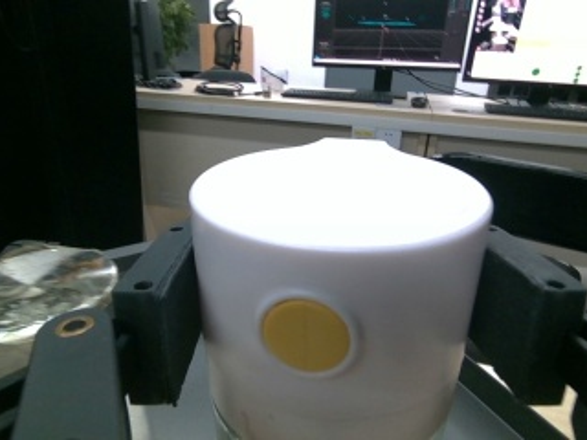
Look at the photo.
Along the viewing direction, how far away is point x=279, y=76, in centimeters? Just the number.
177.0
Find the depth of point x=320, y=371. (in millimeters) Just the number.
67
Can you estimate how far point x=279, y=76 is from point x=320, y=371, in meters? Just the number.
1.830
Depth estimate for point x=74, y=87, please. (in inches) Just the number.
52.3
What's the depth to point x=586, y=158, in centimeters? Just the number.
128.9
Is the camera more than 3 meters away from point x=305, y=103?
nope
